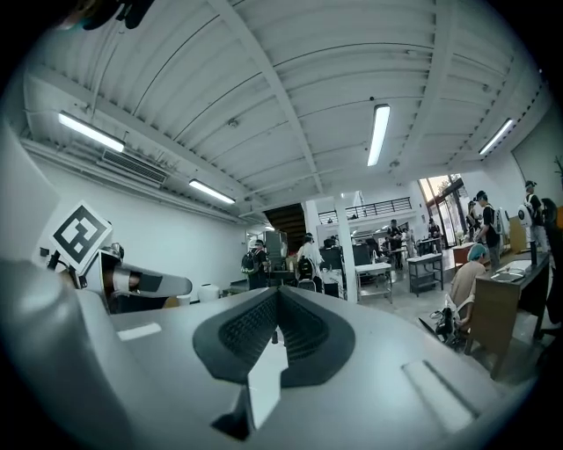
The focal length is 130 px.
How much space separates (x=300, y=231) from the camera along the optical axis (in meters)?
4.808

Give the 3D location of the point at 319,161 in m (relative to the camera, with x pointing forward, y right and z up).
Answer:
(2.438, 0.815, 1.269)

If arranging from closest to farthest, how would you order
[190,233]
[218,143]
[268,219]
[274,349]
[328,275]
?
[274,349], [218,143], [328,275], [190,233], [268,219]

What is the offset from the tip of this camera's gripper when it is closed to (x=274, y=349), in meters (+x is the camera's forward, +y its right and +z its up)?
(0.603, -0.016, -0.777)

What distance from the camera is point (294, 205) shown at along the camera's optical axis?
433.7 cm

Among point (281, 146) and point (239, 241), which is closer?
point (281, 146)

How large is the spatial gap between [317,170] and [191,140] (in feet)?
7.951

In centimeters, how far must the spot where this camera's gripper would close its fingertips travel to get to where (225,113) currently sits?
206.7

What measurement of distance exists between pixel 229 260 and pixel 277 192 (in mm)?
2939

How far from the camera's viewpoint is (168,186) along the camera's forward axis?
275.7 centimetres

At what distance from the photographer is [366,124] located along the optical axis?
1535mm

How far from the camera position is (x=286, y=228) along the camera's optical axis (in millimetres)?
4867

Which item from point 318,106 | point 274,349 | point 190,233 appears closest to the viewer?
point 274,349

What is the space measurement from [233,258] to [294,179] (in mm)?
3665

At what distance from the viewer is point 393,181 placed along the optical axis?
2700 millimetres

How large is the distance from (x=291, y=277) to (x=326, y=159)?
8.431ft

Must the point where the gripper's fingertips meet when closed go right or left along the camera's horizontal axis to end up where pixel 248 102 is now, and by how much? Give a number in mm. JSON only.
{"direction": "left", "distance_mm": 353}

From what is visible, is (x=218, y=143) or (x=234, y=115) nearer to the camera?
(x=234, y=115)

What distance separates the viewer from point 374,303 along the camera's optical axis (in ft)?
7.192

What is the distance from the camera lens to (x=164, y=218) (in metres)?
2.806

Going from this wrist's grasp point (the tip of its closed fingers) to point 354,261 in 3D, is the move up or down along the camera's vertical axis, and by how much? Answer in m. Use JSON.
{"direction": "down", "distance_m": 0.821}

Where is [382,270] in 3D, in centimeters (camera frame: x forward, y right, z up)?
(224.9, 209.9, -90.6)

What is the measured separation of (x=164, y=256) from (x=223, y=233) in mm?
2135

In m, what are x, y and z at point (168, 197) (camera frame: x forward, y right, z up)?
(2.593, -2.565, 0.661)

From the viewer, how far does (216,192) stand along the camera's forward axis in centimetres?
266.5

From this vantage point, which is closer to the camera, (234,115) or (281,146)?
(234,115)

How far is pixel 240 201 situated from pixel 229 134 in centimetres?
228.9
